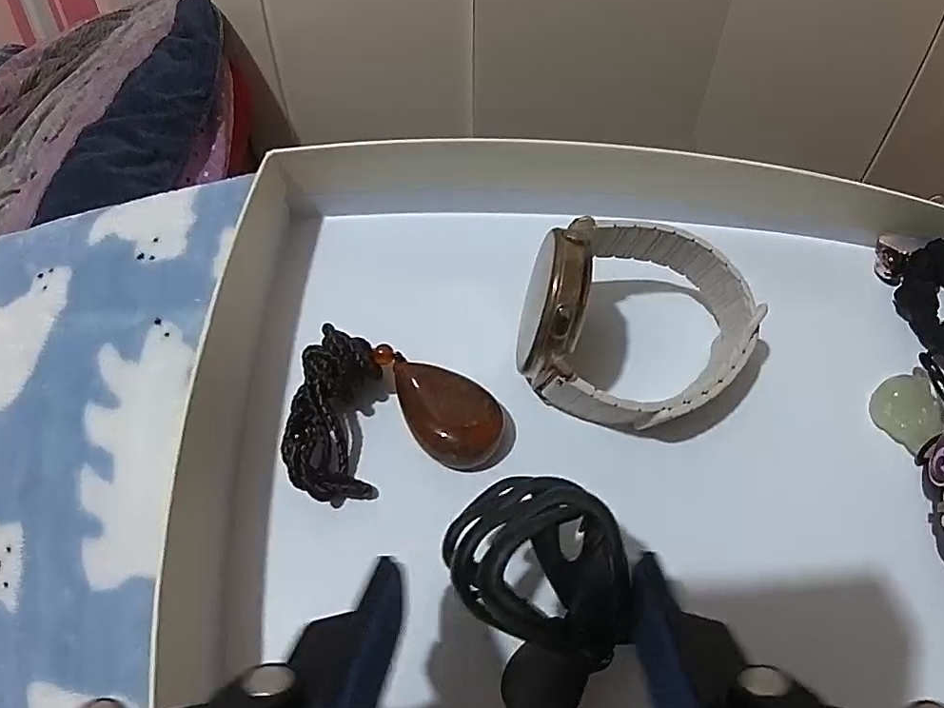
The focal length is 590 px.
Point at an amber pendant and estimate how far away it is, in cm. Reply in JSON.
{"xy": [452, 413], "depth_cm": 16.1}
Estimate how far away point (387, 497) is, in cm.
16.0
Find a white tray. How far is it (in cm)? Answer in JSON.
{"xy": [209, 389], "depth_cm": 14.2}
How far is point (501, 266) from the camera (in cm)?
19.6
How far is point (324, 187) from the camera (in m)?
0.190
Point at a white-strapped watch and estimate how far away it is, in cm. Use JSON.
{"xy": [629, 323], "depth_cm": 18.9}
